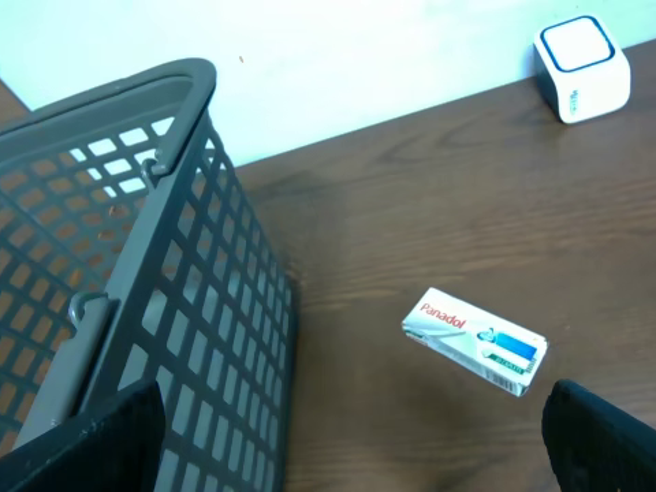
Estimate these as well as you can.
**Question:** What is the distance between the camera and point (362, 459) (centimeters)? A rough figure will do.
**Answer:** ~38 cm

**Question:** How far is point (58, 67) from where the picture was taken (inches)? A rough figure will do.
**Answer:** ~26 in

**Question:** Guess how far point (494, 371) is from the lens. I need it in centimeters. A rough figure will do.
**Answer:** ~36 cm

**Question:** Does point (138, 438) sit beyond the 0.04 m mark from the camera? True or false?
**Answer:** True

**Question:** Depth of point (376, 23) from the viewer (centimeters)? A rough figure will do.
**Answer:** ~61 cm

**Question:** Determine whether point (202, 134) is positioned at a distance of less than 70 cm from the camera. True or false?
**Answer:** True

